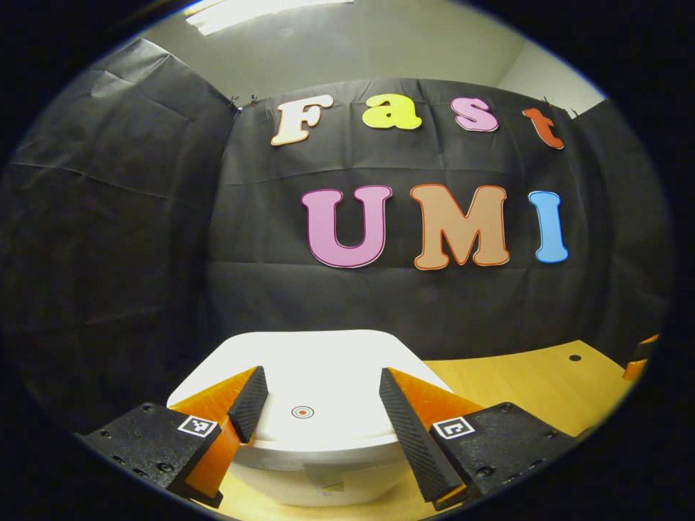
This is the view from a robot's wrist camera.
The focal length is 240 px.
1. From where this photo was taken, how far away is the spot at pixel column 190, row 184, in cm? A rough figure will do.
Approximately 67 cm.
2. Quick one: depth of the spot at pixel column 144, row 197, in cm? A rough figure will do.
Looks like 45 cm.
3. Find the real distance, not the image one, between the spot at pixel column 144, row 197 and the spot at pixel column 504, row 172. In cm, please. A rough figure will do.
I'd say 121 cm.
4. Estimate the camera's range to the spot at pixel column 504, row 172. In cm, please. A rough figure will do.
Close to 65 cm.
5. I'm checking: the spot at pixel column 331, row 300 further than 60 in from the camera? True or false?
False
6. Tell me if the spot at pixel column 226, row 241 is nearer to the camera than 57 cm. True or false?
False
